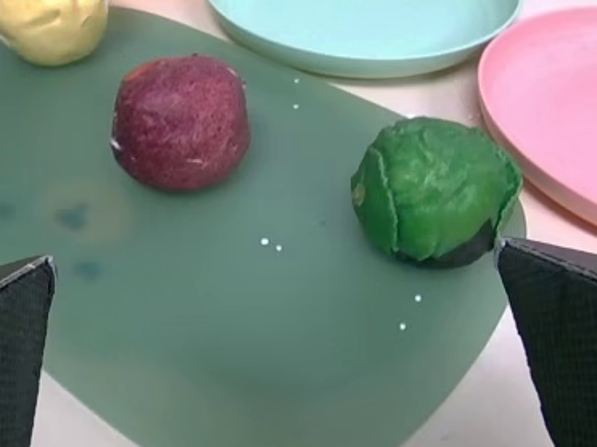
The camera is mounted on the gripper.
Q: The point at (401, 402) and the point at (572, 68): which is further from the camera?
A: point at (572, 68)
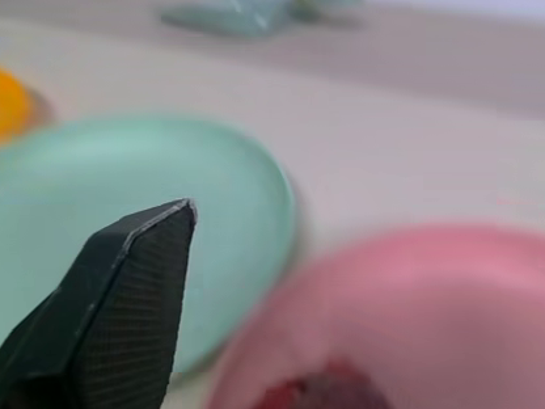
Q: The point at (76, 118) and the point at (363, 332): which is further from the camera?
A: point at (76, 118)
